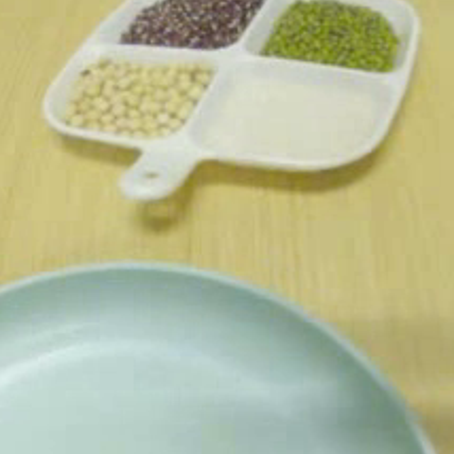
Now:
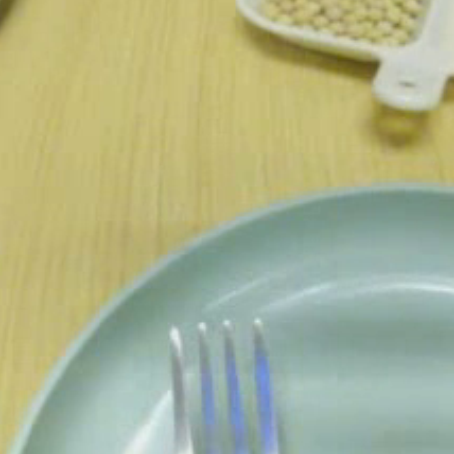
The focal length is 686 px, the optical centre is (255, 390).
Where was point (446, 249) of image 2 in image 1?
[147, 322]
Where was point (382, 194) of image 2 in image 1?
[93, 273]
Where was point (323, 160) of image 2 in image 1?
[91, 244]
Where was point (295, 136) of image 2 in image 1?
[75, 224]
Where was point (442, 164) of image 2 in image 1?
[191, 241]
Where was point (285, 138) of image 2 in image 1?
[63, 229]
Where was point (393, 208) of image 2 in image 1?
[98, 291]
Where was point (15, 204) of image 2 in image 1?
out of view
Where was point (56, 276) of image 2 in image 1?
out of view
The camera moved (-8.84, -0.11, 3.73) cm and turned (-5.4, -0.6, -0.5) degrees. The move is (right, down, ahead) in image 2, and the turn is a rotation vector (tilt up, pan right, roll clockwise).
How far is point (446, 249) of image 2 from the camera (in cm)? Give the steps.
Match in image 1: (147, 322)
Lens distortion: too large to triangulate
Estimated depth ≈ 18.8 cm
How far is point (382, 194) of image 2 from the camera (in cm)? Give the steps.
Match in image 1: (93, 273)
Lens distortion: too large to triangulate
Estimated depth ≈ 18.0 cm
